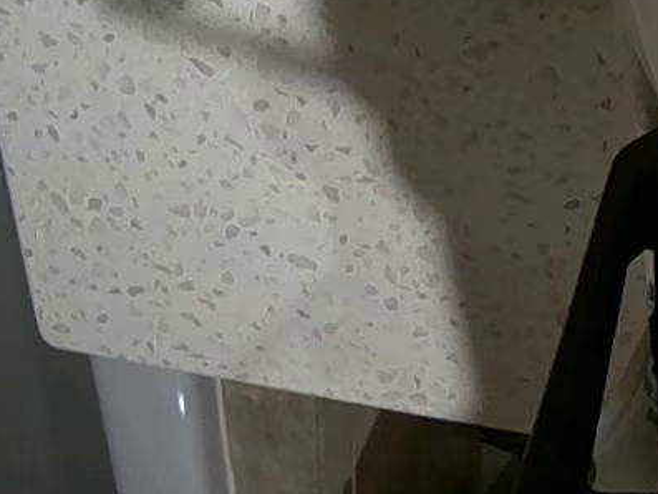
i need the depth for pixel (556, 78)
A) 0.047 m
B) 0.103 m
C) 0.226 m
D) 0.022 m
C
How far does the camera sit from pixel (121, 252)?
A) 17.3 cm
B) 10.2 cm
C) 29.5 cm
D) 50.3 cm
C
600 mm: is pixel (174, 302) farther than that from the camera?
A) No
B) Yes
A
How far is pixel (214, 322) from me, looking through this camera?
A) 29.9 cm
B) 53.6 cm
A
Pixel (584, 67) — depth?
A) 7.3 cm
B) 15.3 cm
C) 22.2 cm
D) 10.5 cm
C
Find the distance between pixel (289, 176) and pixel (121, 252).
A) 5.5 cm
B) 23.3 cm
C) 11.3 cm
A
